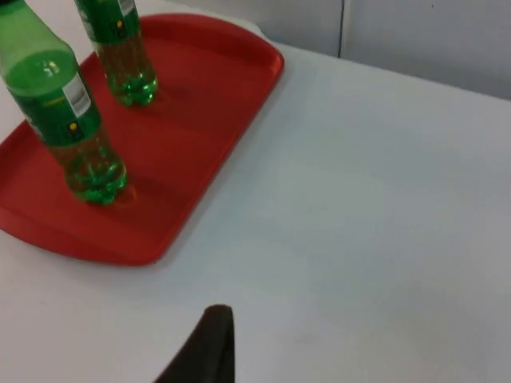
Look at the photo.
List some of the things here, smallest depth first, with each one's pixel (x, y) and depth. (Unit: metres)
- green plastic bottle: [39, 69], 0.404 m
- green plastic bottle: [112, 26], 0.525 m
- red tray: [215, 76], 0.647 m

